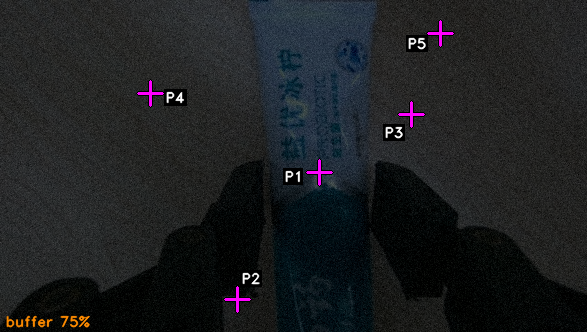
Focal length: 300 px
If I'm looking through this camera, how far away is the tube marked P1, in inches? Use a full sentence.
The camera's distance to the tube marked P1 comes out to 3.5 inches.
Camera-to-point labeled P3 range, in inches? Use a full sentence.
The image puts the point labeled P3 at a depth of 4.6 inches.
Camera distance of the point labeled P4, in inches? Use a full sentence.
The camera's distance to the point labeled P4 comes out to 4.6 inches.
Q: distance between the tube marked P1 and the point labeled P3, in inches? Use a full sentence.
Measured point to point, the tube marked P1 and the point labeled P3 are 2.1 inches apart.
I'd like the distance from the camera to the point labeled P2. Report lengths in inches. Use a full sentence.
The point labeled P2 is at a depth of 4.7 inches.
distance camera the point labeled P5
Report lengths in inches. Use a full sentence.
The distance between the lens and the point labeled P5 is 4.6 inches.
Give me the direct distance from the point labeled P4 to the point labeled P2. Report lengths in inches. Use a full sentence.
From the point labeled P4 to the point labeled P2 it is 3.5 inches.
